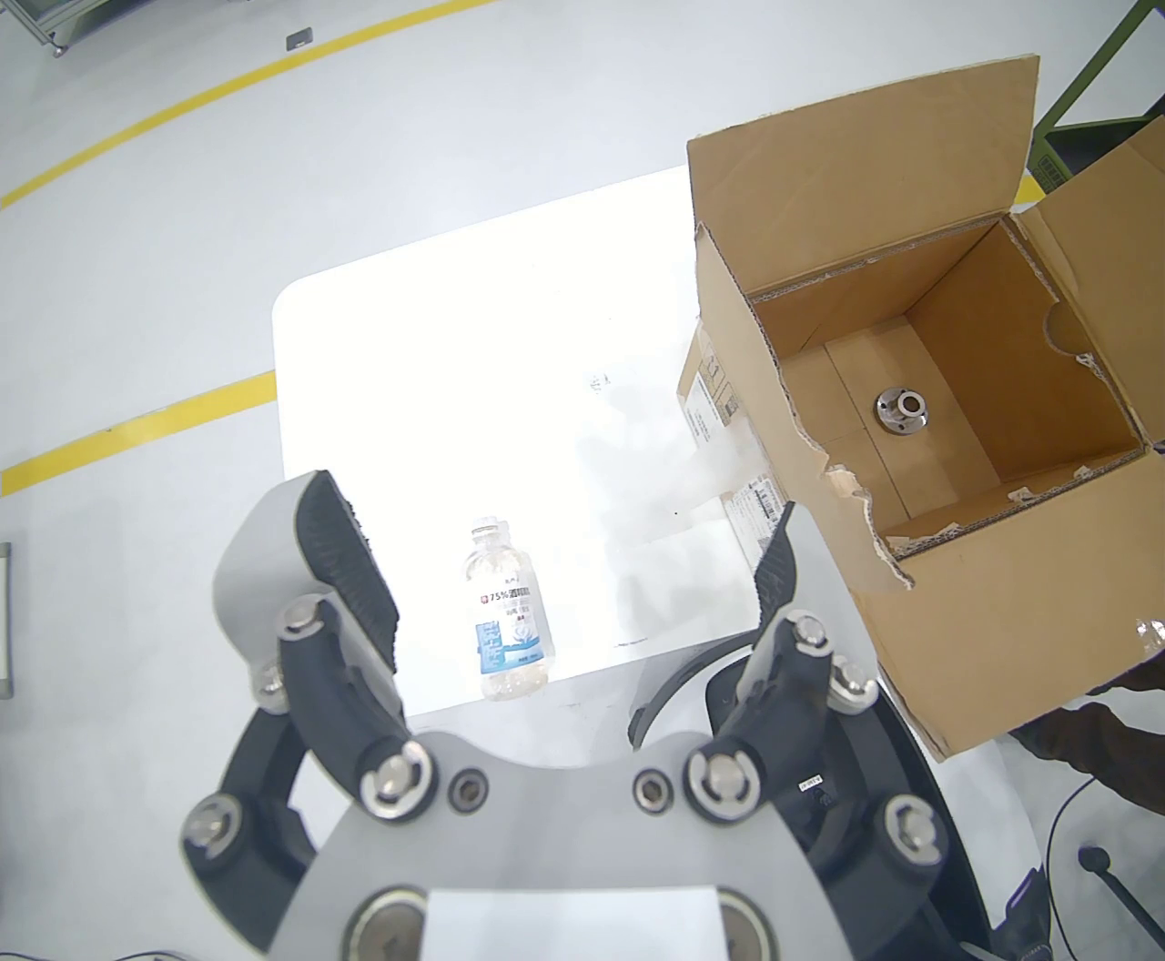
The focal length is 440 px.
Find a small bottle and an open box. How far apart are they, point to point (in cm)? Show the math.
Small bottle: at (511, 620), depth ≈ 42.3 cm
Open box: at (992, 601), depth ≈ 24.8 cm
Difference across the image ≈ 31.8 cm
Depth difference = 42.3 − 24.8 = 17.5 cm
Total distance = √(difference across the image² + depth difference²) = √(31.8² + 17.5²) = 36.3 cm
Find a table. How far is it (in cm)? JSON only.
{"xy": [439, 365], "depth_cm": 49.7}
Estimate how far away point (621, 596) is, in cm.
44.2
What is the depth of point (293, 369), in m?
0.511
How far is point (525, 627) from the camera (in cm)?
42.4
